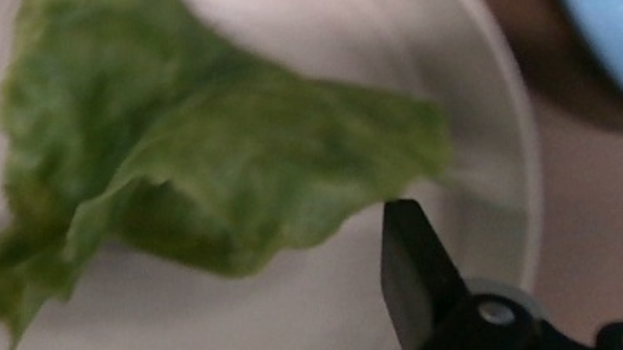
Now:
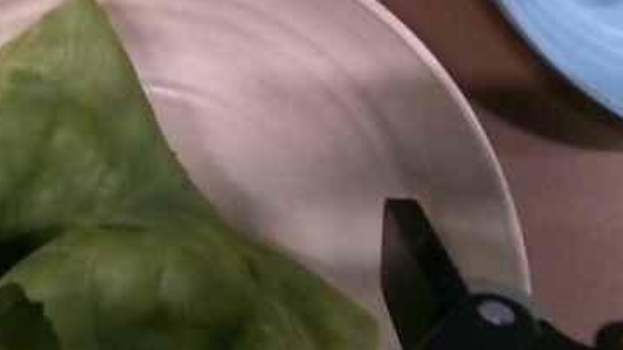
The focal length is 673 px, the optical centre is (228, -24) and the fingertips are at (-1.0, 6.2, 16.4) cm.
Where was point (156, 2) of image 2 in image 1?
out of view
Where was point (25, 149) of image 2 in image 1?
[83, 73]
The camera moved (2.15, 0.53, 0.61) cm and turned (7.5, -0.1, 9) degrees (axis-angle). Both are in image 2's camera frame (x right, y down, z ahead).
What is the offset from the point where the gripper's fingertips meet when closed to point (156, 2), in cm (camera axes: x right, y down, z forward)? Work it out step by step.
Match in image 1: out of view, so can't triangulate
Depth ~ 16.4 cm
Right of the camera = (x - centre x) * depth / focal length = (156 - 228) * 16.4 / 673 = -1.8 cm
Down from the camera = (y - centre y) * depth / focal length = (2 - (-24)) * 16.4 / 673 = 0.6 cm
From the fingertips = (right, down, depth) - fingertips = (-1.8, 0.6, 16.4) - (-1.0, 6.2, 16.4) = (-0.8, -5.6, 0.0) cm
Is that point where the fingertips would close? no
